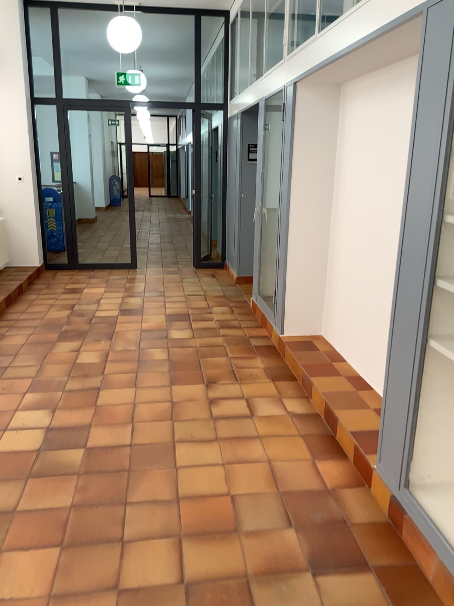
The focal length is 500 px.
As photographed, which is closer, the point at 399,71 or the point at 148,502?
the point at 148,502

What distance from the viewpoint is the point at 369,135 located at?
11.1 ft

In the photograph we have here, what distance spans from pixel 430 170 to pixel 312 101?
7.29 feet

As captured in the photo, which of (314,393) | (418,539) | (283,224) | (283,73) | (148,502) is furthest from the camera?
(283,224)

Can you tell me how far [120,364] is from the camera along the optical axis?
12.9 ft

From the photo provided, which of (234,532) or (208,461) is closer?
(234,532)

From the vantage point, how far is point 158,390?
3520mm

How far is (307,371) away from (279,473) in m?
1.25

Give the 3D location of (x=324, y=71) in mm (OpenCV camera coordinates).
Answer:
(703, -1615, 3605)

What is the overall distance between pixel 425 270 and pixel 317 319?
2.40 metres

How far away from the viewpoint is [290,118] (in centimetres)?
413

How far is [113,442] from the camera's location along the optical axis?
285 centimetres

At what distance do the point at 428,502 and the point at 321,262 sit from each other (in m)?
2.45

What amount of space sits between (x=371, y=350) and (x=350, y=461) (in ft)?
2.79

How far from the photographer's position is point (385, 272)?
3.09 meters

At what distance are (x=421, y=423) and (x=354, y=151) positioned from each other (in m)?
2.16

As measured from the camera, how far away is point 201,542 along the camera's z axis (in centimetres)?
213

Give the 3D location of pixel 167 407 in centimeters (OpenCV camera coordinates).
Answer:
(-38, 72, 328)

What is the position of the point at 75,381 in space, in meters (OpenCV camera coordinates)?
(-1.09, 0.61, 3.63)

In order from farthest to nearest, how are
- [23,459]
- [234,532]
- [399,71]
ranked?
1. [399,71]
2. [23,459]
3. [234,532]

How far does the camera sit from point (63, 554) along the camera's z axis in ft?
6.72

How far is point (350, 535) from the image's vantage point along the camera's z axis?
2.19 meters
